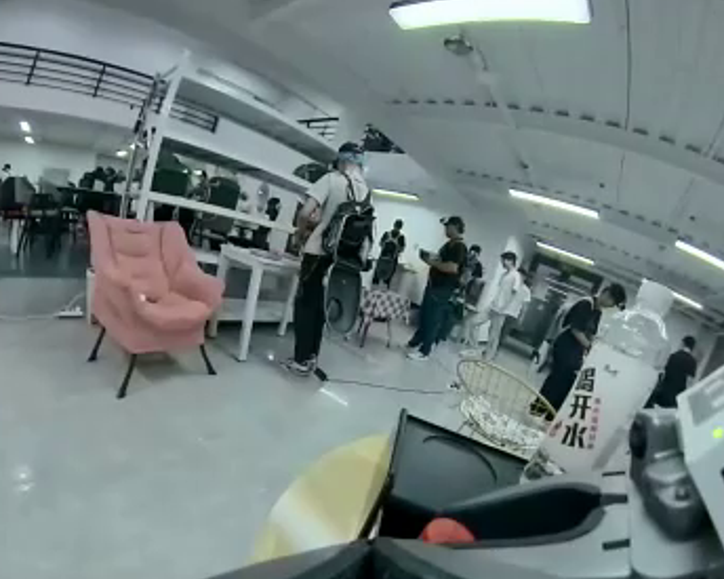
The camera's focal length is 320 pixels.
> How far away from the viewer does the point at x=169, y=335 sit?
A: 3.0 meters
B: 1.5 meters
B
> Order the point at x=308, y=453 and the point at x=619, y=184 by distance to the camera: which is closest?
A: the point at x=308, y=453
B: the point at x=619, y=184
A
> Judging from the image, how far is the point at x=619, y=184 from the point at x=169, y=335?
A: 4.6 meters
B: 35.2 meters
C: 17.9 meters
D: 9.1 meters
A
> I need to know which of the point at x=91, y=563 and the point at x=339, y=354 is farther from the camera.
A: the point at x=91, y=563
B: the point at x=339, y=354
B
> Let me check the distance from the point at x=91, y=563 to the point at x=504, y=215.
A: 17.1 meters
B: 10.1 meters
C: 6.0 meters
C
